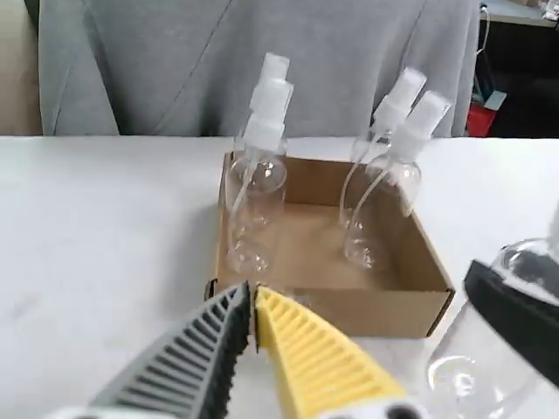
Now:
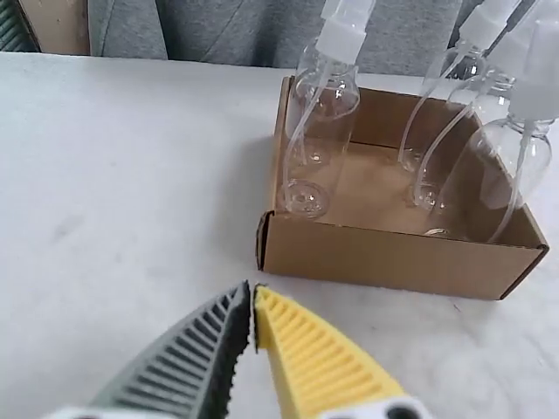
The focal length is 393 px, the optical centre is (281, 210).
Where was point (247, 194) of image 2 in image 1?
[198, 259]
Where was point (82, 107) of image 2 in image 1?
[36, 188]
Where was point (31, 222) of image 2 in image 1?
out of view
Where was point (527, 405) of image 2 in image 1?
out of view
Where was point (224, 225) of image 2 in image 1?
[176, 292]
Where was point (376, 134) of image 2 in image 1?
[314, 194]
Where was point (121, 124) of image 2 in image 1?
[75, 201]
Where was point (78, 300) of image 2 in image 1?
[37, 379]
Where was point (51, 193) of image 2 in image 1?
[7, 275]
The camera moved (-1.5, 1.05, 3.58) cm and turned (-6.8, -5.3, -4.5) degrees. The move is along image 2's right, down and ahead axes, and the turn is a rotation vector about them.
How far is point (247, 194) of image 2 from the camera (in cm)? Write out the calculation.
In image 1: (198, 259)
Lens distortion: small
With the camera's turn undone = (198, 259) rotated by (6.8, 5.3, 4.5) degrees = (234, 207)
Disparity in x = 234 − 247 = -13 px
Pixels from centre = 234 − 281 = -47 px
Depth = (focal length × move right − pixels from centre × move ahead) ÷ disparity = (393 × (-1.5) − (-47) × 3.58) ÷ (-13) = (-589.5 − (-168.26)) ÷ (-13) = -421.24 ÷ (-13) = 32.4 cm
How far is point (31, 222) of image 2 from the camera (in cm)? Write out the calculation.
In image 1: out of view, so can't triangulate
Depth by eye ≈ 29.1 cm
